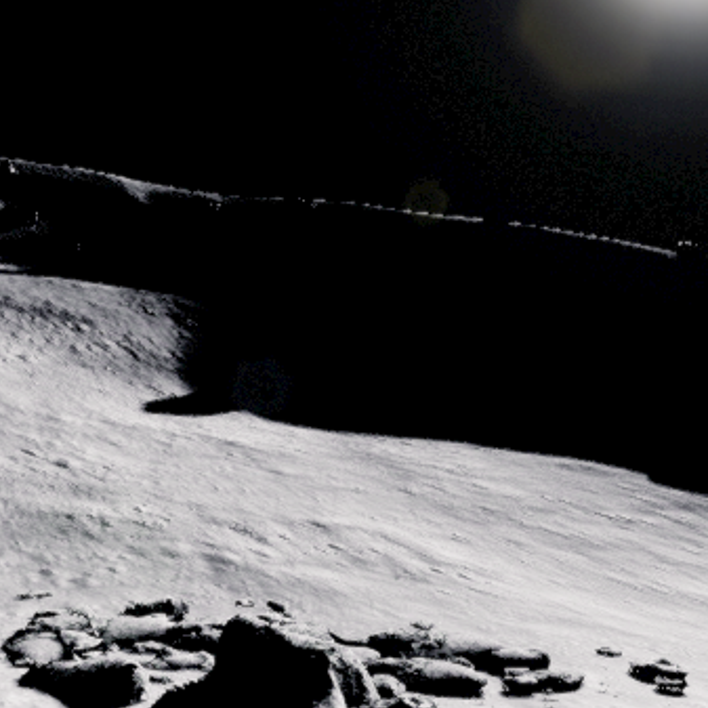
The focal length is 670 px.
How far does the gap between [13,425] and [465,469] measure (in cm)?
2553

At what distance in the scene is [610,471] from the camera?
154ft

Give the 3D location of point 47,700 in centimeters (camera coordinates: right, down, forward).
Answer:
(-447, 499, 1043)

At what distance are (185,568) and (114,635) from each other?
7173mm

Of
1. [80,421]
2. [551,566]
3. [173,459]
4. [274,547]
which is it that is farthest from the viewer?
[80,421]

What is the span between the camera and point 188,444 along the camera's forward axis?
39.0 metres

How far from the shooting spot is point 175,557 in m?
21.3

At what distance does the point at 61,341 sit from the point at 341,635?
5122 centimetres

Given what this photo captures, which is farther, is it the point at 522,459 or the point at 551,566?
the point at 522,459

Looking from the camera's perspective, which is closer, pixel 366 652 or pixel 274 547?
pixel 366 652

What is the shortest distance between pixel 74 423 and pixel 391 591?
24501 millimetres

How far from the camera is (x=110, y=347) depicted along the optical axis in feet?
200

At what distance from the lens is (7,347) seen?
5258cm

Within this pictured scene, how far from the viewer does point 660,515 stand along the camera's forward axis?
3820 centimetres

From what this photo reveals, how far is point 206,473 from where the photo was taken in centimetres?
3201

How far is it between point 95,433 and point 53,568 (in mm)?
18394

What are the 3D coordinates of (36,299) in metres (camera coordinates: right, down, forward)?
(-31.66, -5.64, 66.97)

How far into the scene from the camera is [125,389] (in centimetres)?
5229

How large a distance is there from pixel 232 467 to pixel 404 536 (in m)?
10.7

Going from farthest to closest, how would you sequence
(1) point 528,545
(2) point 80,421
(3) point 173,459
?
(2) point 80,421, (3) point 173,459, (1) point 528,545

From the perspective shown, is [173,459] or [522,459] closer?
[173,459]

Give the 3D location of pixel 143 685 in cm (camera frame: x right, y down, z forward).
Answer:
(-313, 489, 1063)

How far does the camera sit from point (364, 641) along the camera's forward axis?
1380cm
